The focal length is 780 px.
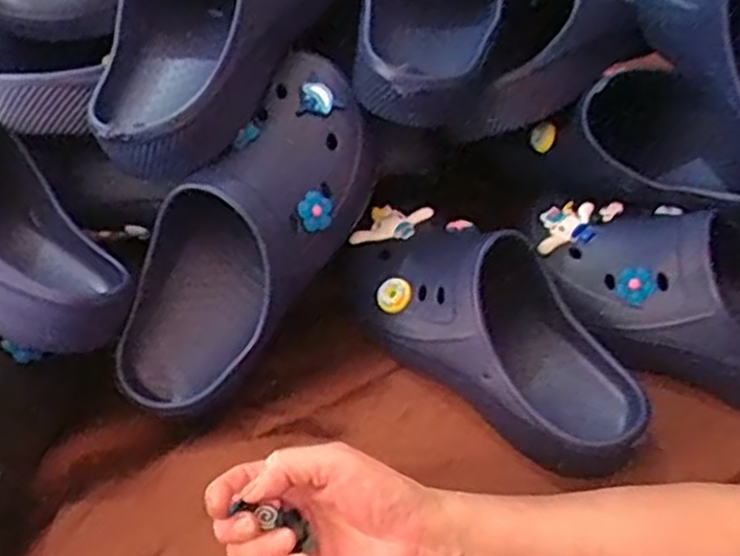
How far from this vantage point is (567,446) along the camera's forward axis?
47.8 centimetres

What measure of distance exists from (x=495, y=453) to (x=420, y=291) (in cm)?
11.9

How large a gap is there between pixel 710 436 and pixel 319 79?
0.357 metres

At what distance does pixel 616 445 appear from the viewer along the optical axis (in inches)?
18.56

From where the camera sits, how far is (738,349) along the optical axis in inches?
20.26

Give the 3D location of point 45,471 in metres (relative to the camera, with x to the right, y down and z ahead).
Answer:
(-0.213, 0.127, 0.510)

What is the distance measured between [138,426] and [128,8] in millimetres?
282

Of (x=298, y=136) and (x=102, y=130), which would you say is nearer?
(x=102, y=130)

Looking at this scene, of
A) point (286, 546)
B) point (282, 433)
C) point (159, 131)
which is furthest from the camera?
point (282, 433)

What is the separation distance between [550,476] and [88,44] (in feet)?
1.735

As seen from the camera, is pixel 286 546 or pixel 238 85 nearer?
pixel 286 546

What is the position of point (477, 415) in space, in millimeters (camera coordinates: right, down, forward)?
(72, 93, 524)

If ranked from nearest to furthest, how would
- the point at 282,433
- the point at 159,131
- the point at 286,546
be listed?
the point at 286,546
the point at 159,131
the point at 282,433

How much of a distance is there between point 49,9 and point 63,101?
0.198m

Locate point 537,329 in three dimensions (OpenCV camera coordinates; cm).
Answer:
(11.3, 3.5, 52.2)

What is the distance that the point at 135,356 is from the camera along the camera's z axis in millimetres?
520

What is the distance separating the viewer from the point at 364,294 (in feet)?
1.848

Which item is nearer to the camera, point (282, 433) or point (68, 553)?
point (68, 553)

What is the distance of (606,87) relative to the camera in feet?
1.913

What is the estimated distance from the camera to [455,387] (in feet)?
1.705

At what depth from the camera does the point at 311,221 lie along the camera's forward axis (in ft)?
1.640

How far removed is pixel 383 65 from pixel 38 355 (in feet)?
0.904

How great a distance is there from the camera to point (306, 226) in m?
0.500
